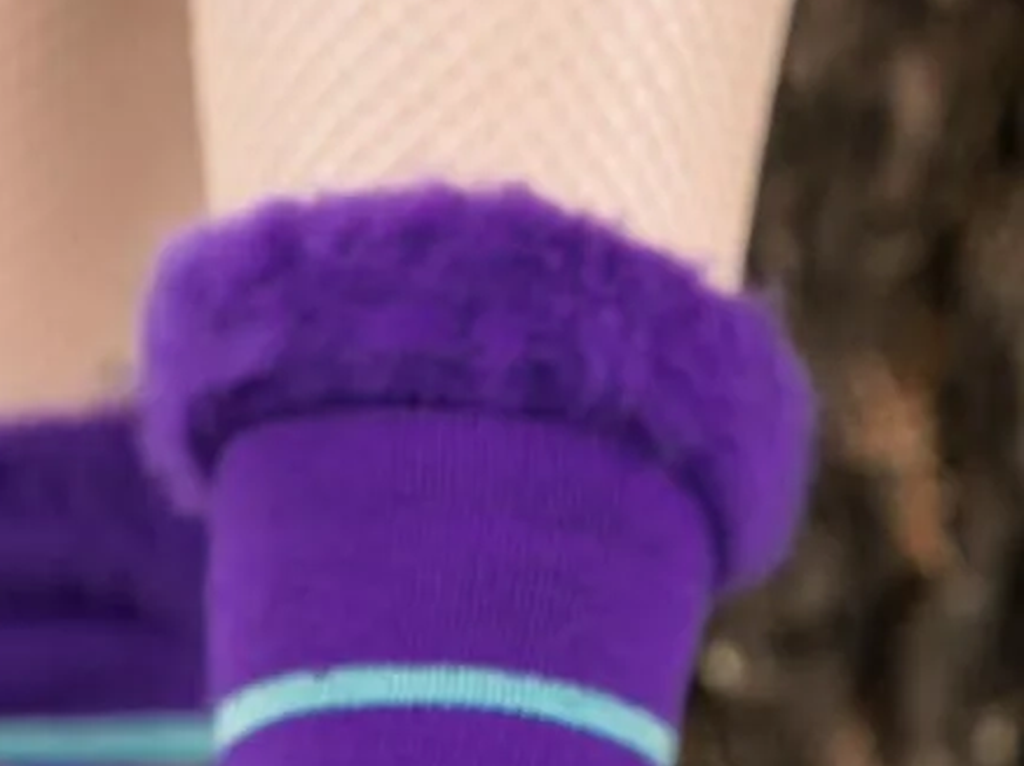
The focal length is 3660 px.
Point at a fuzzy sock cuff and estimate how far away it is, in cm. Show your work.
Position in the image: (479, 345)
Edges: (155, 289), (811, 401)
Apparent size = √((811 − 155)² + (401 − 289)²) = 665 px
Real size ≈ 13.1 cm
Depth = focal length × real size ÷ apparent size = 3660 × 13.1 ÷ 665 = 72.1 cm
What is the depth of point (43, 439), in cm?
93.3
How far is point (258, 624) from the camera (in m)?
0.741
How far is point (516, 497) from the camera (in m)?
0.722
